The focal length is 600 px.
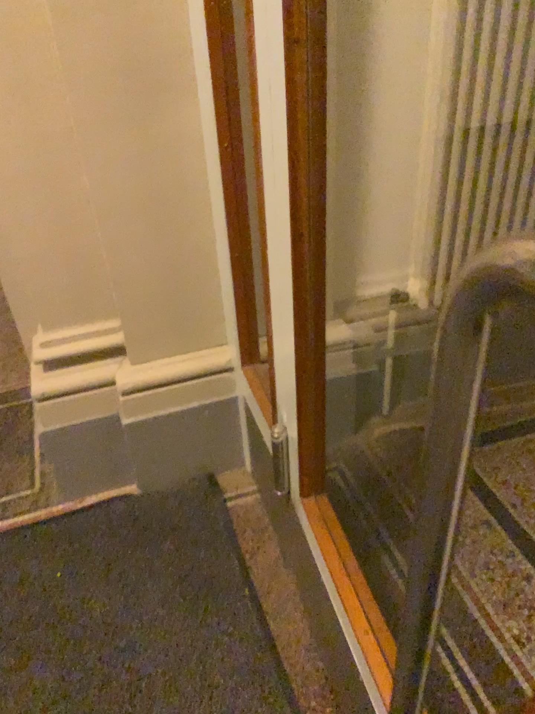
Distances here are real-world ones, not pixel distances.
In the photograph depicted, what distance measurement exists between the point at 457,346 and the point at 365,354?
65 cm

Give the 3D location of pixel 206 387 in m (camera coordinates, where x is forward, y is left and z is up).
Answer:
(1.65, 0.17, -0.11)

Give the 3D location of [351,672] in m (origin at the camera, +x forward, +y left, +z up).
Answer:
(1.32, -0.19, -0.71)

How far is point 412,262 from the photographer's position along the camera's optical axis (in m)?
1.80

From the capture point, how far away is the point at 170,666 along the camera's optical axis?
1357 mm

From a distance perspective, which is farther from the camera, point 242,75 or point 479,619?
point 479,619

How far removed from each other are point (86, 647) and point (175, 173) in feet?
3.67

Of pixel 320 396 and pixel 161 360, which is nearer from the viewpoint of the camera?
pixel 320 396

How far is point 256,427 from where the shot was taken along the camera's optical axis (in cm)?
142

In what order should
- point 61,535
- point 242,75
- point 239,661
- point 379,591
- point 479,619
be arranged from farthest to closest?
point 61,535 > point 379,591 > point 239,661 > point 479,619 > point 242,75

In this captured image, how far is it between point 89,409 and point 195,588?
548 millimetres

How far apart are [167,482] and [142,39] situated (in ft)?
3.83

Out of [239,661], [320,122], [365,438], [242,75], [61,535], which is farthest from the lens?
[365,438]

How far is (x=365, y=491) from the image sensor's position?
5.83 ft

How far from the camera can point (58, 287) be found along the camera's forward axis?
4.93 feet

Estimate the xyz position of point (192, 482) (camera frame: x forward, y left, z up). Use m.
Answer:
(1.79, 0.22, -0.40)

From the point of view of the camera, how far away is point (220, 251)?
4.70ft

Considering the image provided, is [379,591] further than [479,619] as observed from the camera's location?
Yes

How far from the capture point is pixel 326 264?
1.58m

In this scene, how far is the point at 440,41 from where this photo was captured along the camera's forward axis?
56.9 inches

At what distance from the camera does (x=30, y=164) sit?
52.2 inches

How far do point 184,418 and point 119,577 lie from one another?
1.45 ft

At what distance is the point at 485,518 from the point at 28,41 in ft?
5.23
